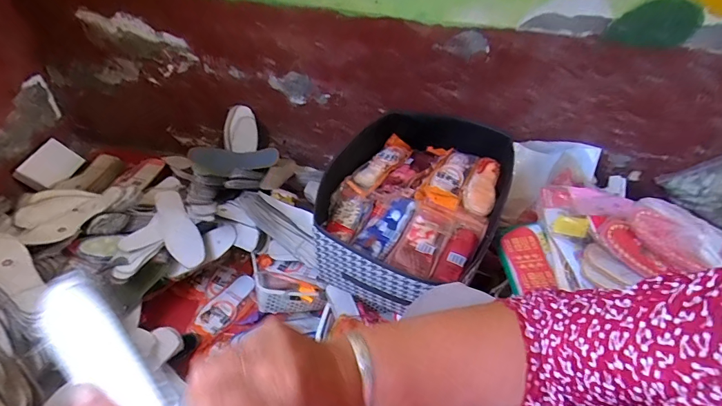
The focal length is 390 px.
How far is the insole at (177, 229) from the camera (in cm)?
87.9
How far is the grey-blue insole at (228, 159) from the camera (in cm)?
114.6
